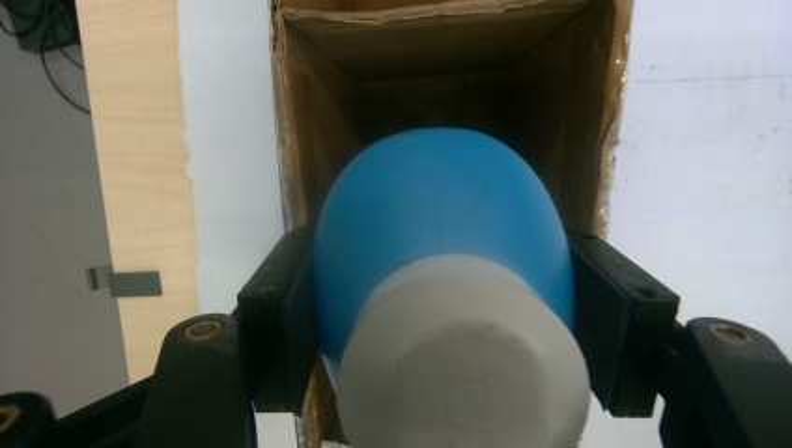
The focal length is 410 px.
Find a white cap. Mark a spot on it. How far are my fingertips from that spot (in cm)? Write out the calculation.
Where the fingertips would meet: pixel (430, 251), depth ~ 11.4 cm
White cap: pixel (464, 376), depth ~ 5.6 cm
Forward = object depth - fingertip depth = 5.6 - 11.4 = -5.8 cm
Right of the fingertips ~ 0.0 cm
Down from the fingertips ~ 1.3 cm
Total distance = sqrt(forward**2 + right**2 + down**2) = sqrt((-5.8)**2 + 0.0**2 + 1.3**2) = 5.9 cm
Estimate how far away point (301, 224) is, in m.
0.107
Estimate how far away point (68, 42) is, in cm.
96.1
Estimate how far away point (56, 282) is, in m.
1.070
